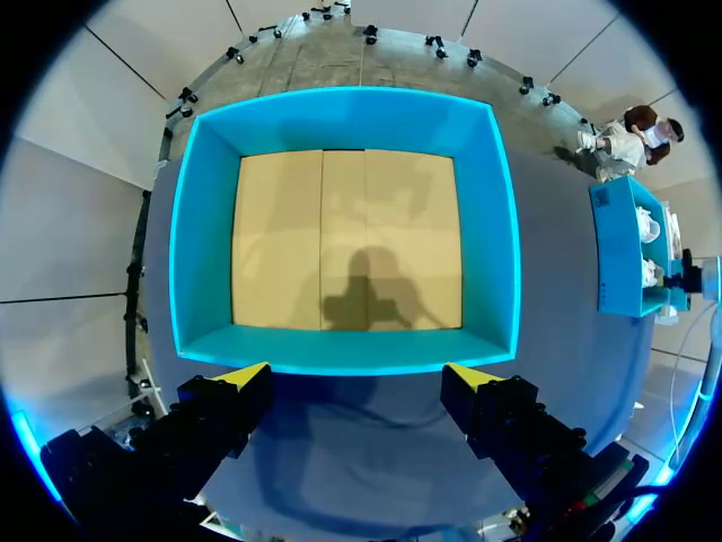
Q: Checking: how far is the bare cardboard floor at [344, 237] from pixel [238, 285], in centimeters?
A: 18.0 centimeters.
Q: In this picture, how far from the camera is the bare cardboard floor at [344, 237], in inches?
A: 13.4 inches.
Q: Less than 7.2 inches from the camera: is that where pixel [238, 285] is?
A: Nope.
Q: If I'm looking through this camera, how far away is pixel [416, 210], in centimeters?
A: 34.0 centimeters.
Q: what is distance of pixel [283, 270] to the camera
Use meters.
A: 0.339 meters.
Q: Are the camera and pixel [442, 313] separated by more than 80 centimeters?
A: Nope.
